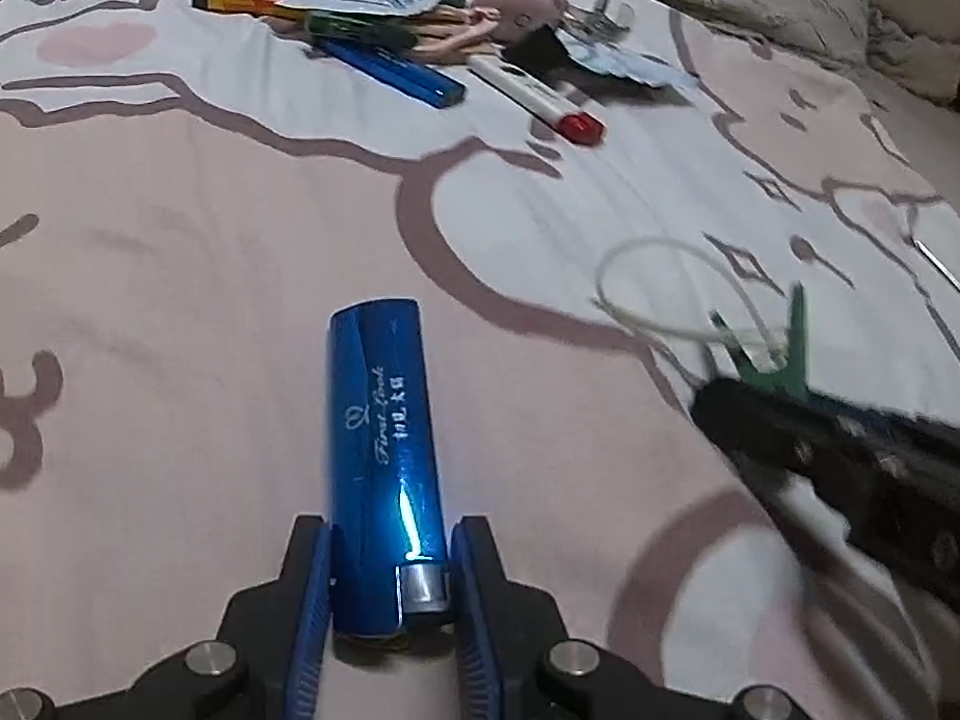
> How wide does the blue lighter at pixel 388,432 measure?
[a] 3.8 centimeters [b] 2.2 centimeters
[b] 2.2 centimeters
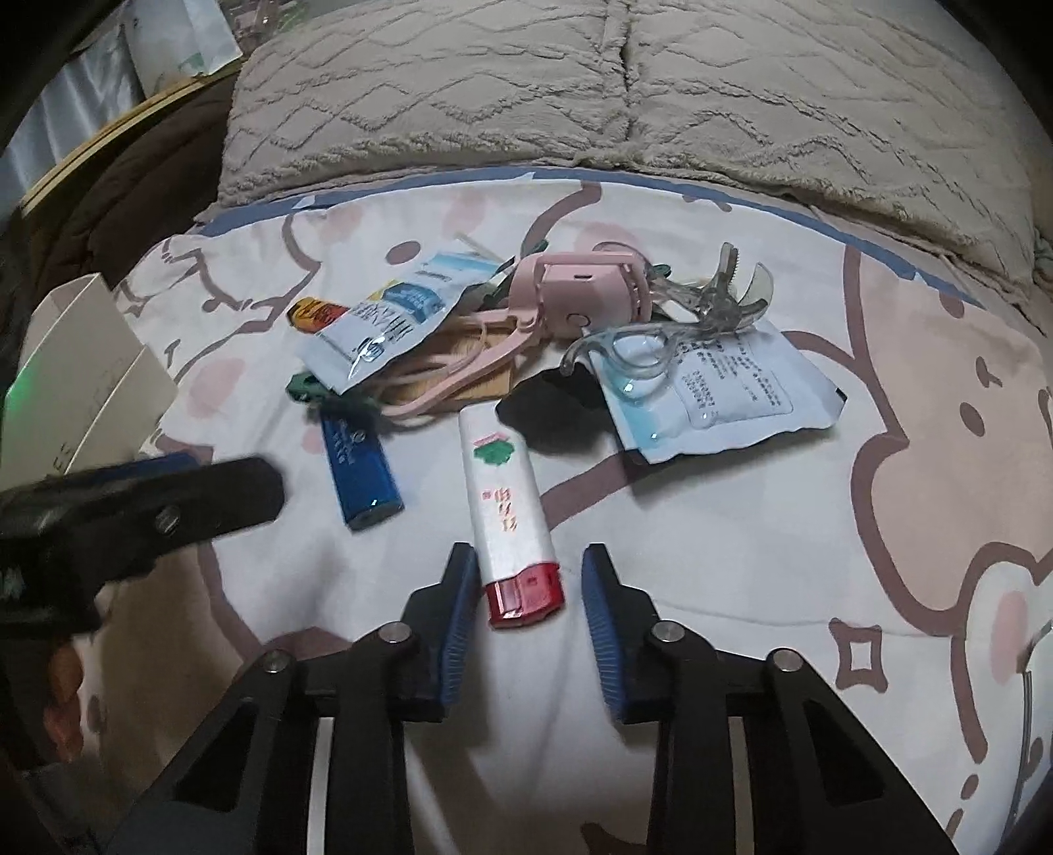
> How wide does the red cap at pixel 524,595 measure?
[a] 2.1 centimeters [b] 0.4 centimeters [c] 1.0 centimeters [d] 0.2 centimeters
[a] 2.1 centimeters
